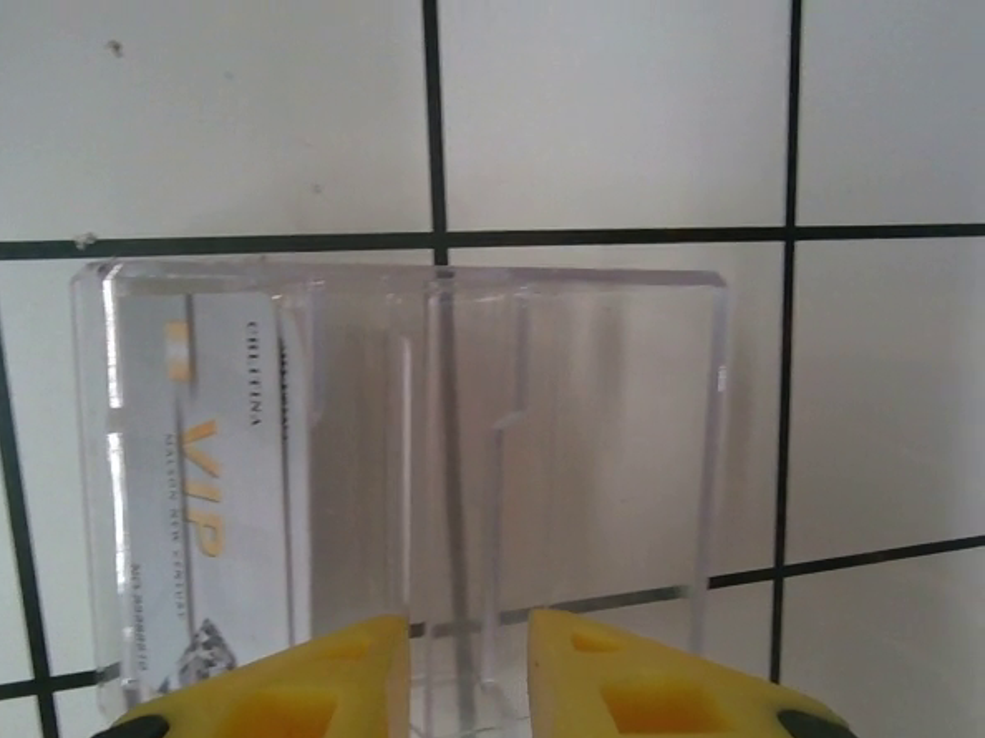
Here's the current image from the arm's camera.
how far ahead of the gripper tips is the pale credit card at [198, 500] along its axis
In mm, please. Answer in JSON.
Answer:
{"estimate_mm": 38}
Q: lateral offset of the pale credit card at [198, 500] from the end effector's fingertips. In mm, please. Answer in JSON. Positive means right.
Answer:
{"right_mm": -52}
